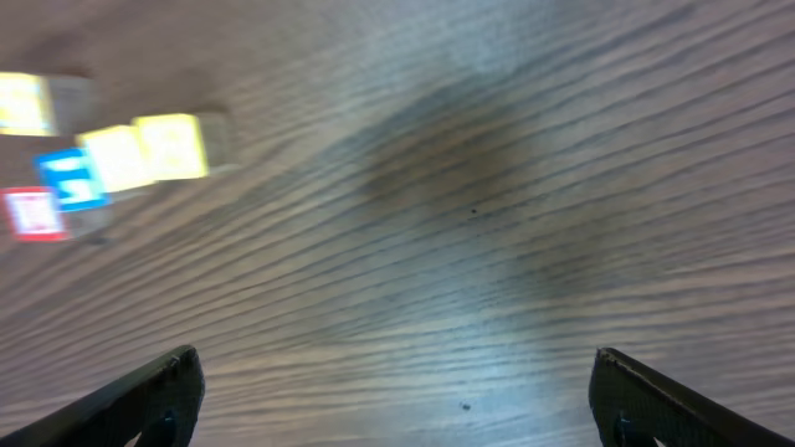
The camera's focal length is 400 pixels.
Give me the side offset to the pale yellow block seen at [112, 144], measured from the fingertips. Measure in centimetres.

Left by 13.7 centimetres.

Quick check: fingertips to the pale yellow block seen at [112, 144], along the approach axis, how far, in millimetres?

119 millimetres.

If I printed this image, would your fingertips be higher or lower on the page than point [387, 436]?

Higher.

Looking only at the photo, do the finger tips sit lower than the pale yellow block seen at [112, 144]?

Yes.

